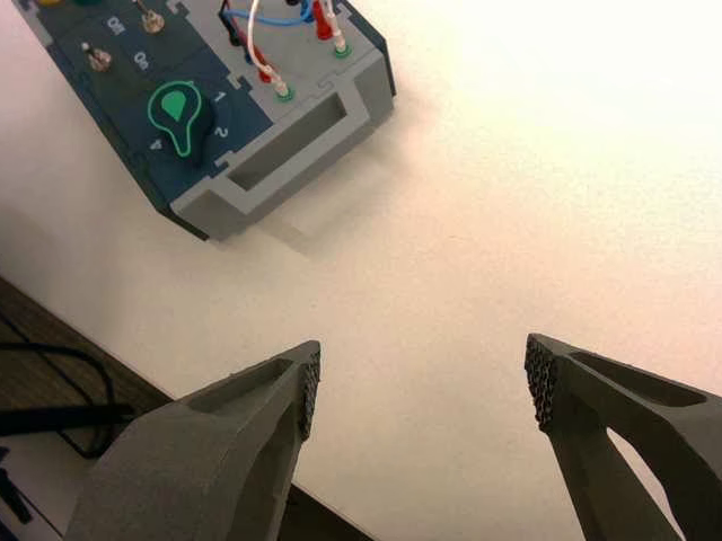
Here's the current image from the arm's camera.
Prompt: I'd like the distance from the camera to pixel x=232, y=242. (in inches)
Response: 17.7in

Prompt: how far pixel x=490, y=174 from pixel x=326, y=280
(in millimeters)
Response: 172mm

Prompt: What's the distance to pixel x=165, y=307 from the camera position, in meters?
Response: 0.446m

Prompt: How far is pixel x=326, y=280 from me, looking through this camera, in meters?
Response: 0.424m

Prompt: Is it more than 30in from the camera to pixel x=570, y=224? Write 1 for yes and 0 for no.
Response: 0

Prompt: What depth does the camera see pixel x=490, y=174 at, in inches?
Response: 16.5in

